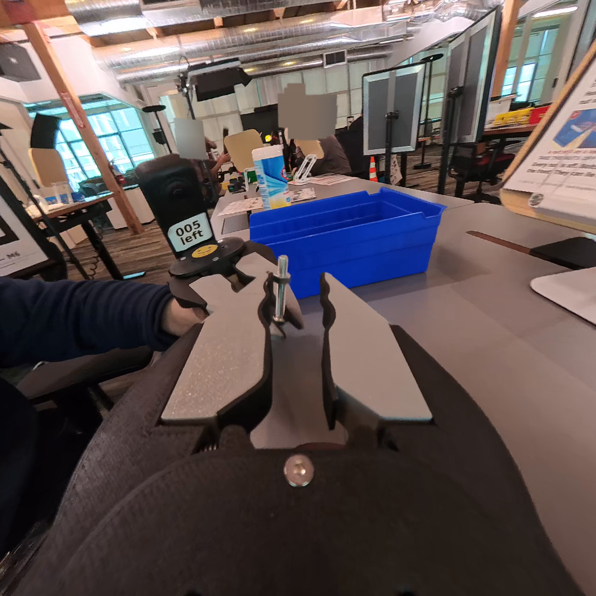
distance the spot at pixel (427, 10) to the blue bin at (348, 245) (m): 7.635
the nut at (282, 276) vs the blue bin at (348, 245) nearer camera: nut
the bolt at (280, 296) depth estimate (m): 0.146
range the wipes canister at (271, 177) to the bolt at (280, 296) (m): 0.648
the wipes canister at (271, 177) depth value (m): 0.697
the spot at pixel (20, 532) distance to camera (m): 0.241
